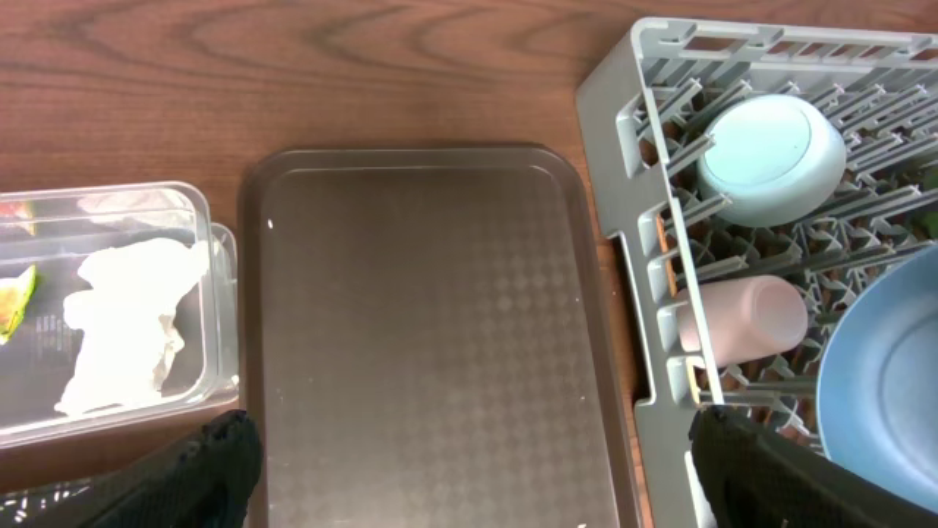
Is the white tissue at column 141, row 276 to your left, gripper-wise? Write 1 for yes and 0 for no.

1

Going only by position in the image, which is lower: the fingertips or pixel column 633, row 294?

The fingertips.

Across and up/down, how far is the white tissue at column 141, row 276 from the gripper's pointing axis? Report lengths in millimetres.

230 mm left, 79 mm down.

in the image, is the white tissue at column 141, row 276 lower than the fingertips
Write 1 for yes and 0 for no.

0.

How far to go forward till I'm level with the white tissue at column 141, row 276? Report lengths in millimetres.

About 220 mm.

